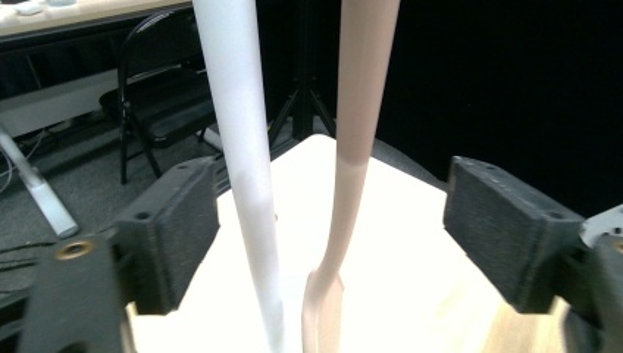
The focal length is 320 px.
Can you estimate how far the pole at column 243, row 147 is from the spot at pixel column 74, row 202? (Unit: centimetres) 157.3
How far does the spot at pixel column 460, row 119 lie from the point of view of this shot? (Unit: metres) 1.174
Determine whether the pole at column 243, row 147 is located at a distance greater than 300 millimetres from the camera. No.
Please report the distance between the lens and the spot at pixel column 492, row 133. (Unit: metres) 1.113
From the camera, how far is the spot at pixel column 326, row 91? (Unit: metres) 1.588
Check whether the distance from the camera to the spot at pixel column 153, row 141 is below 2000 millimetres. Yes.
